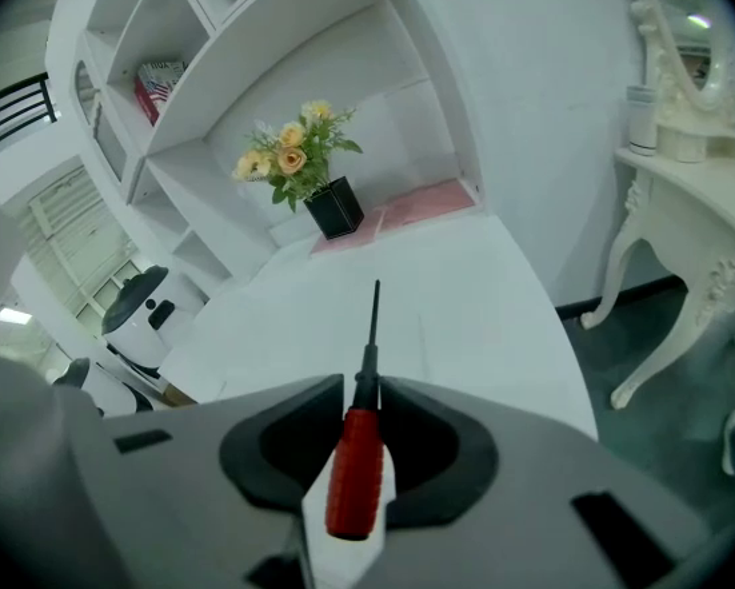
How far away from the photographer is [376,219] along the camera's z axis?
474 mm

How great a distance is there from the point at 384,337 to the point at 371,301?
71 mm

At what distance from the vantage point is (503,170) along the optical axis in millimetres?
404

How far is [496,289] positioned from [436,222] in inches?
8.18

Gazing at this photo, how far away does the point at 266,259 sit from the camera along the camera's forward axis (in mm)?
704

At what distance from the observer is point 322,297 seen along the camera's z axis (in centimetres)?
36.3

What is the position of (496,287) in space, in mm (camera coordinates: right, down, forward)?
(154, -6, 215)

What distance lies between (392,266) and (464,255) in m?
0.12

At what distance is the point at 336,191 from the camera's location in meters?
0.42

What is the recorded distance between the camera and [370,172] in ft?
1.69

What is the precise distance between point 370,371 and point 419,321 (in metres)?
0.13

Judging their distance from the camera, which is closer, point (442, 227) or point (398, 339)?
point (398, 339)

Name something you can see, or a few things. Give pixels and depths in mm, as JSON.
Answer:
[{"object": "screwdriver", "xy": [354, 468], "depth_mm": 89}]

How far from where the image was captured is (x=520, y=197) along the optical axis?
0.45 meters

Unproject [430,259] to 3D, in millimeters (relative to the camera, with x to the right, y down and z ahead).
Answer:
(99, -54, 304)

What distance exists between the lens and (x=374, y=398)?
0.363ft

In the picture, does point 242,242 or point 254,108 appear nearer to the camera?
point 254,108

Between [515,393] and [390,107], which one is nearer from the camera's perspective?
[515,393]
